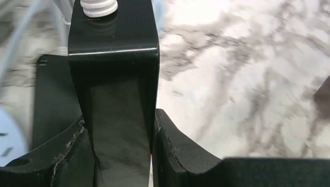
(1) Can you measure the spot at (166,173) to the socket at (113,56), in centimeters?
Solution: 4.1
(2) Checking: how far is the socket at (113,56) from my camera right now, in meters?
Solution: 0.077
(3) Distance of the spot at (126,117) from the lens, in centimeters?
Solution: 10.1
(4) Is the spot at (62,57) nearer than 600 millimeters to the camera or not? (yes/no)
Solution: Yes.
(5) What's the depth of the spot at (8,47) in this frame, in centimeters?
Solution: 21.6
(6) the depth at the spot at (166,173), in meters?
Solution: 0.082
